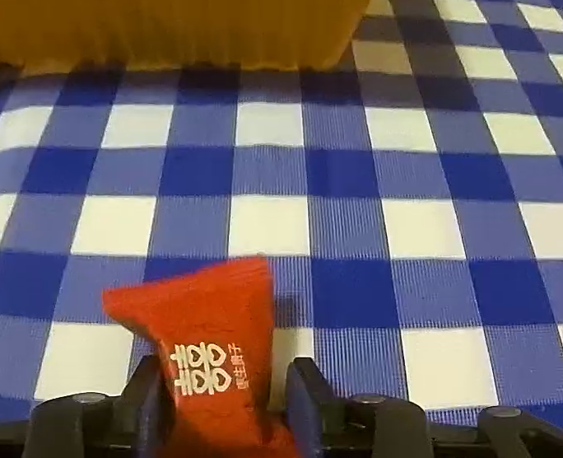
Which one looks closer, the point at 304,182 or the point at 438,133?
the point at 304,182

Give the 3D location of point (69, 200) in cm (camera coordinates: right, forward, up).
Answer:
(-7.8, 21.9, 1.1)

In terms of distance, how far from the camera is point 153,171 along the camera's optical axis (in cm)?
23.1

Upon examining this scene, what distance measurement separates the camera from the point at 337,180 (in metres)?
0.230

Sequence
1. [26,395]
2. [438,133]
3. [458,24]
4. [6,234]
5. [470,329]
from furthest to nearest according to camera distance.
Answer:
[458,24]
[438,133]
[6,234]
[470,329]
[26,395]

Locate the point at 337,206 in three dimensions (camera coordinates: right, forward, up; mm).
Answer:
(20, 222, 8)

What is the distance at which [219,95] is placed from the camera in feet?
0.867

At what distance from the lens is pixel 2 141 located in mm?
243

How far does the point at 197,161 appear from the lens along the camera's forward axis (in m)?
0.235

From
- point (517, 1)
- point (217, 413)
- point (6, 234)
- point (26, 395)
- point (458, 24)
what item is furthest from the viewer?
point (517, 1)

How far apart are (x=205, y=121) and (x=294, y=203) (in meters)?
0.058

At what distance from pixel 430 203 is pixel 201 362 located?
0.124 meters

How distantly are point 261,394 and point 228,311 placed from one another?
2.1 cm

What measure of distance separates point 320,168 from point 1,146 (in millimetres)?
134

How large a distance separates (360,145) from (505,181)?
6.0 centimetres

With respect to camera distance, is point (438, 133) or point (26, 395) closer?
point (26, 395)

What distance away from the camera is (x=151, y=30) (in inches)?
10.14

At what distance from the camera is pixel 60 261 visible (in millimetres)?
200

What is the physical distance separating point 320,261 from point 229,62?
0.393 feet

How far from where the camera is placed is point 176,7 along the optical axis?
0.801 feet

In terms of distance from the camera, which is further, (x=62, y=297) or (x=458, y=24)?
(x=458, y=24)

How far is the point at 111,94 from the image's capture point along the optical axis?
0.265 meters

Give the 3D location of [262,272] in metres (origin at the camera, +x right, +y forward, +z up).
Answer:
(-0.005, 0.161, -0.011)
